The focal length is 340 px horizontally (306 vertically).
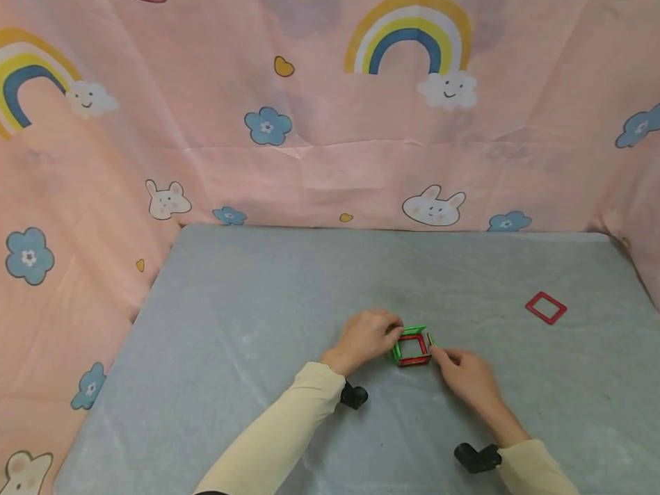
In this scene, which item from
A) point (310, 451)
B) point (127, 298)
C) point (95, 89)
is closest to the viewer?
point (310, 451)

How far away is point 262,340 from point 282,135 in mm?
430

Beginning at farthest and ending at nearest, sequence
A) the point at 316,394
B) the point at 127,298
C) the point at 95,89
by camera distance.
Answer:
the point at 127,298 > the point at 95,89 > the point at 316,394

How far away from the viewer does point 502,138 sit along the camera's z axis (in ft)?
1.90

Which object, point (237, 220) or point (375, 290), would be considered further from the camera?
point (237, 220)

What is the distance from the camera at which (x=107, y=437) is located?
1.867 ft

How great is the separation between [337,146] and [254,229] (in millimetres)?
328

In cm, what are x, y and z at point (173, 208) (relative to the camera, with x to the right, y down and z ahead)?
(-37.7, -10.4, 81.8)

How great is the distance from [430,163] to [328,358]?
1.403 feet

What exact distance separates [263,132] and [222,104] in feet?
0.28

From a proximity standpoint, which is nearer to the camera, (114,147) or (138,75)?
(138,75)

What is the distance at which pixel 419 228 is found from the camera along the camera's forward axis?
75.6 centimetres

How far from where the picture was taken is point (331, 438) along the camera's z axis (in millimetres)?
533

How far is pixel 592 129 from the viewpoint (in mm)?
546

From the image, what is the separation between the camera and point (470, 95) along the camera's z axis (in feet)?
1.72

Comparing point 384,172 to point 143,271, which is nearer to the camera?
point 384,172

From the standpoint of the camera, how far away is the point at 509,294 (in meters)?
0.66

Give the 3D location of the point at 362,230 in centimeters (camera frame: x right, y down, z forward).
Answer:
(7.6, -4.4, 78.2)

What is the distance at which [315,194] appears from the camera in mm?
715

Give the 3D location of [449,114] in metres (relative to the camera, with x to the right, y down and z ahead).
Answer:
(0.198, -0.244, 0.552)

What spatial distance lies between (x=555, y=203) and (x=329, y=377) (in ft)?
1.93

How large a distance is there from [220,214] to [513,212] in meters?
0.65

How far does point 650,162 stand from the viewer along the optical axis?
563mm
